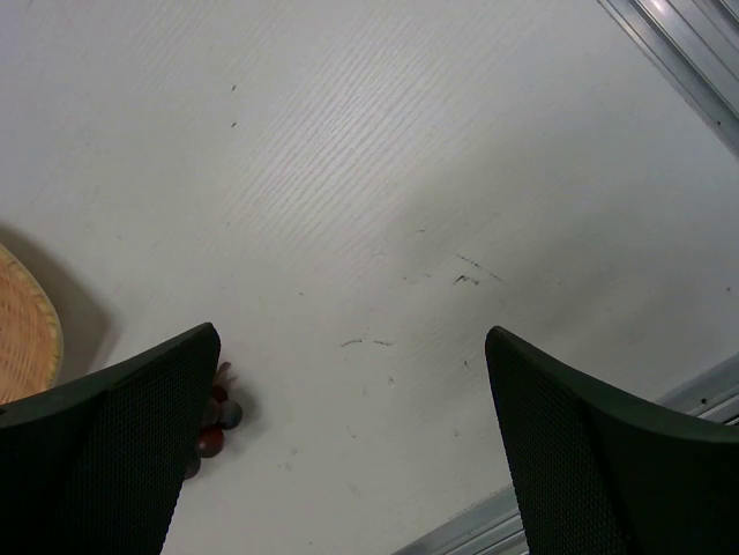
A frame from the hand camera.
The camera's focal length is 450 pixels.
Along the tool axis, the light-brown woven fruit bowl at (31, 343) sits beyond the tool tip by 109 mm.
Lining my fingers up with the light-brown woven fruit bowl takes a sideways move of 269 mm left.
